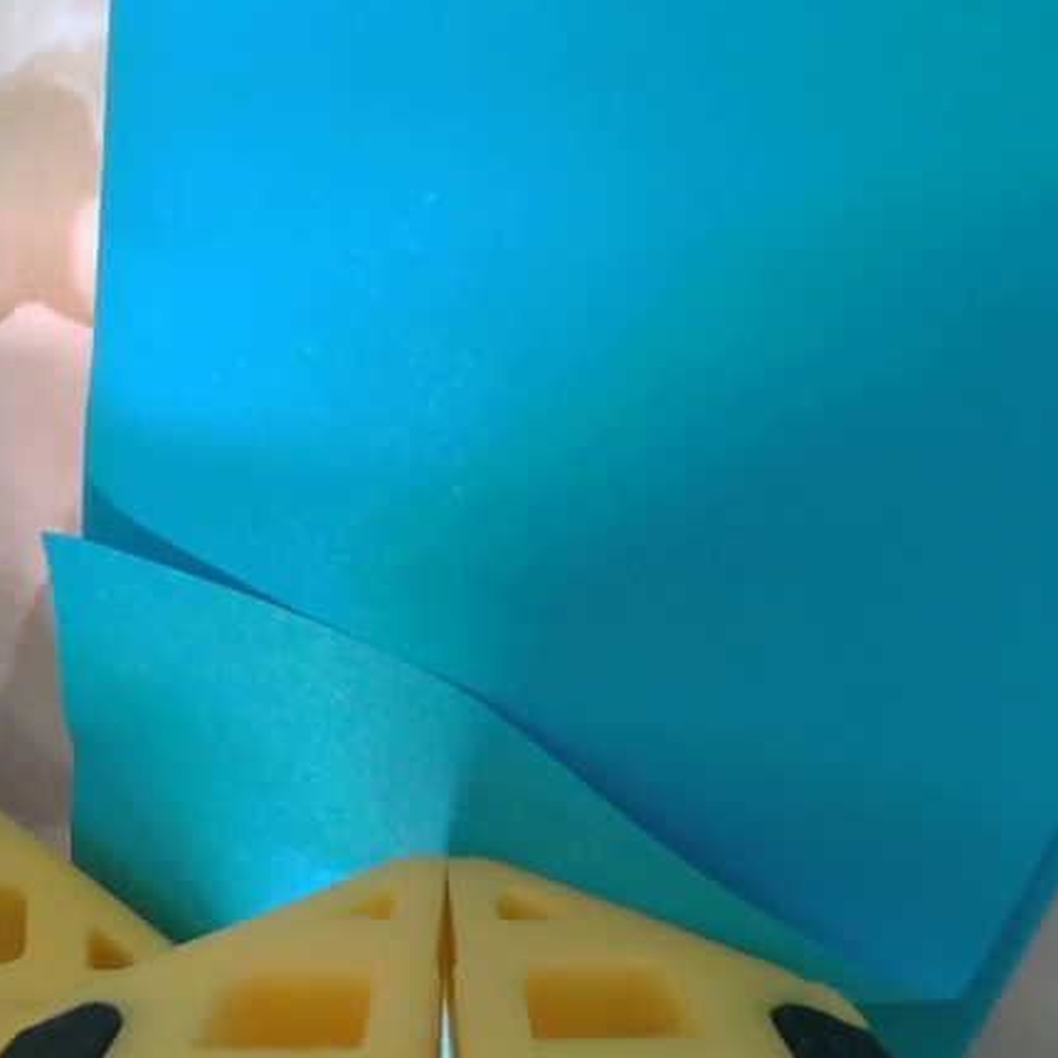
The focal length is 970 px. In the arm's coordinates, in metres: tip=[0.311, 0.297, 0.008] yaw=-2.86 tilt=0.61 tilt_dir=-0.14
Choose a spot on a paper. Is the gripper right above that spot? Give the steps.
Paper: at (699, 341)
Going straight down, the gripper lands at: (456, 902)
Gap right in the picture ≈ 0.023 m
Gap up in the picture ≈ 0.053 m
Picture right, in the arm's axes = (cos(yaw), sin(yaw)) = (cos(-2.86), sin(-2.86)) = (-0.961, -0.278)
Picture up, in the arm's axes = (-sin(yaw), cos(yaw)) = (0.278, -0.961)
Move = gap right * picture right + gap up * picture up = 0.023 * (-0.961, -0.278) + 0.053 * (0.278, -0.961) = (-0.007, -0.057) m
New position = tip + move = (0.311, 0.297) + (-0.007, -0.057) = (0.304, 0.240) m
Length of the move = sqrt((-0.007)^2 + (-0.057)^2) = 0.057 m
Lined up (within 0.02 m)? 0.057 >= 0.02, so no
